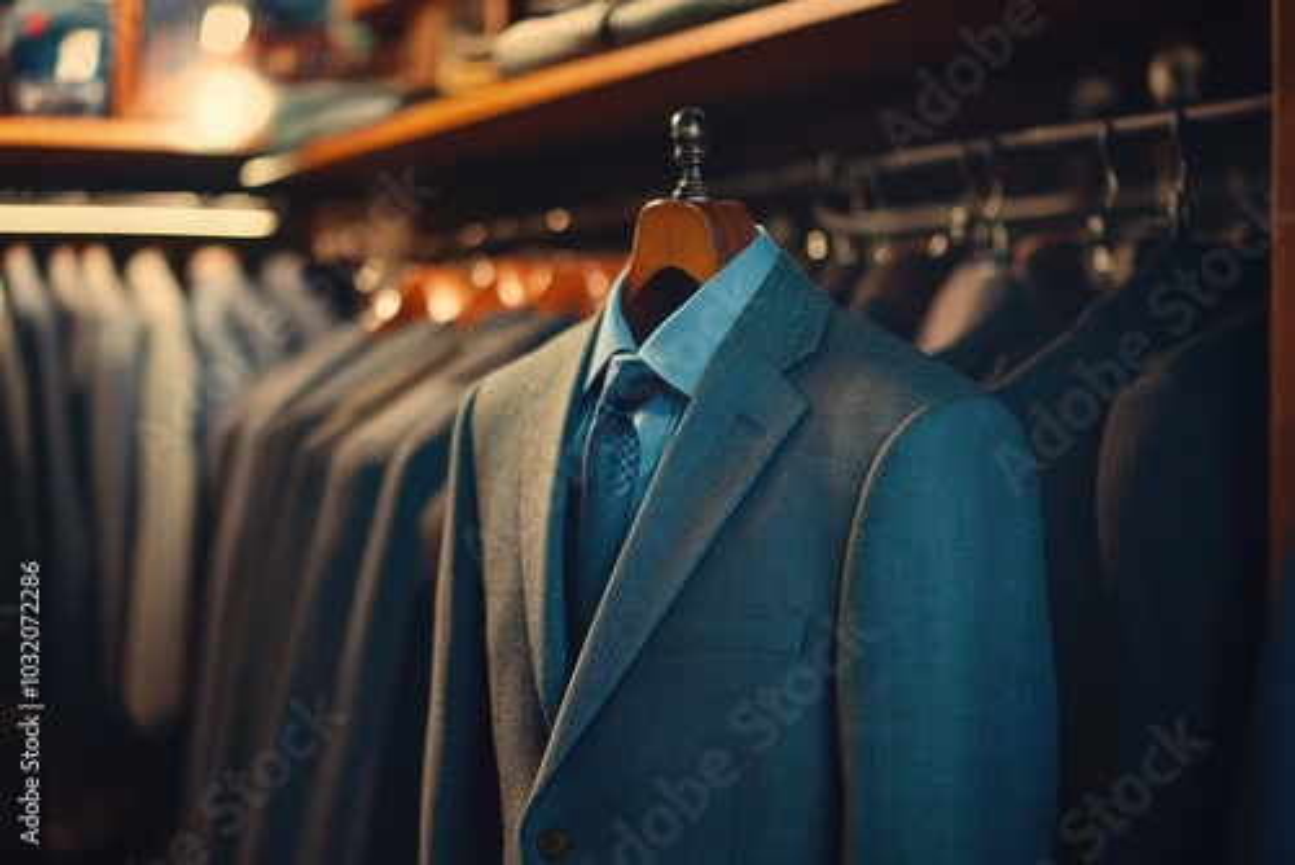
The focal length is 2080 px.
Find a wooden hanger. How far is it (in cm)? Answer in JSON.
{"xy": [682, 236], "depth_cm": 157.0}
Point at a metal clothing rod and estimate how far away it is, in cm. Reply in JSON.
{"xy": [905, 159], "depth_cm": 187.3}
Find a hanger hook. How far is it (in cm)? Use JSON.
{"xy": [1104, 211], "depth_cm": 170.5}
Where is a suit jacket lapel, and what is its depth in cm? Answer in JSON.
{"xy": [674, 495], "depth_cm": 147.1}
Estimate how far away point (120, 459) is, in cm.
254.1
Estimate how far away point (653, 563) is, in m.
1.467
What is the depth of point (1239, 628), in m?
1.419
